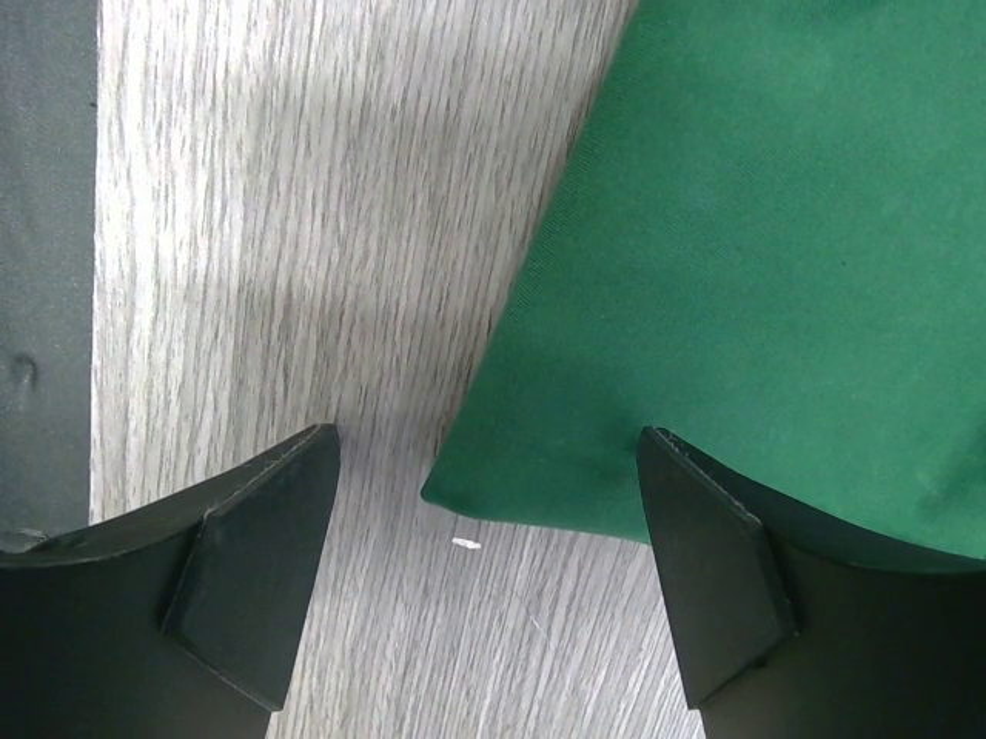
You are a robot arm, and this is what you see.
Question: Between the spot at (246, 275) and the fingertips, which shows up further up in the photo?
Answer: the spot at (246, 275)

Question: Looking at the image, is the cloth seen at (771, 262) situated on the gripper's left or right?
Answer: right

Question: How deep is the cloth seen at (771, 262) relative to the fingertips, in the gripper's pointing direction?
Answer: 39 millimeters

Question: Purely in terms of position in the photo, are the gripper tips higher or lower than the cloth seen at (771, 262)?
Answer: lower

